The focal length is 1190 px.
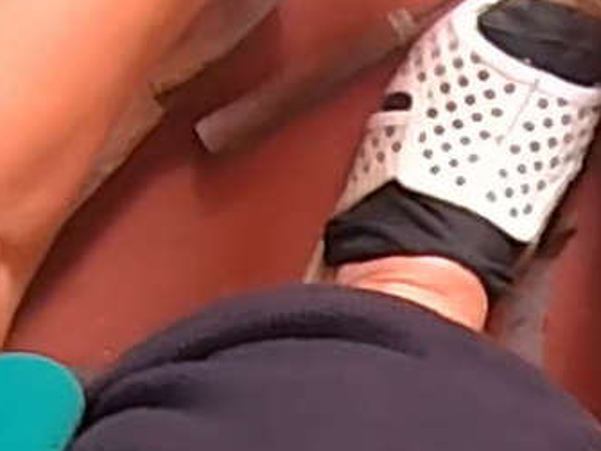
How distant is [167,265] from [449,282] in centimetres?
14.4

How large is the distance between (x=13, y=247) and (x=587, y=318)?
1.079ft

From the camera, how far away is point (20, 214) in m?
0.337

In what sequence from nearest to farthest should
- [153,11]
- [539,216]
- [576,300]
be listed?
[153,11], [539,216], [576,300]

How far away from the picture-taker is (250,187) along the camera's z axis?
22.72 inches

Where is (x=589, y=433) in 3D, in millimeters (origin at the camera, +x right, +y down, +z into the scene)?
(44, 32, 190)

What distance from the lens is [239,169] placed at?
1.871ft

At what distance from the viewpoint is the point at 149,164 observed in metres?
0.551

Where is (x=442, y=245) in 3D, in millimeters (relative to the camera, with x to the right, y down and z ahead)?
(59, 8, 508)

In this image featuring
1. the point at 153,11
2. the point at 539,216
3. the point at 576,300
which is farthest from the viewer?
the point at 576,300

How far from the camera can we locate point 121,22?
33.4 cm

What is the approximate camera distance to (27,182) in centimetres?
33.2

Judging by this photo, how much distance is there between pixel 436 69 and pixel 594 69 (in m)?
0.068

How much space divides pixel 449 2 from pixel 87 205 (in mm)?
190

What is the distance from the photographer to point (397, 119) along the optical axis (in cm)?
53.6

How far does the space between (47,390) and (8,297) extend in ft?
0.469

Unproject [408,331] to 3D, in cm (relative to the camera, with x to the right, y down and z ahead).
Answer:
(1.9, 1.9, 21.5)

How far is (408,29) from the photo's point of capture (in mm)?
543

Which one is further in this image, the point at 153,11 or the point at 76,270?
the point at 76,270

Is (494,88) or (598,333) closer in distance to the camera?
(494,88)

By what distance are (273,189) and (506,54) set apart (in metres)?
0.130

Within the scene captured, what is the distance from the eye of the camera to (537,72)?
0.526 m
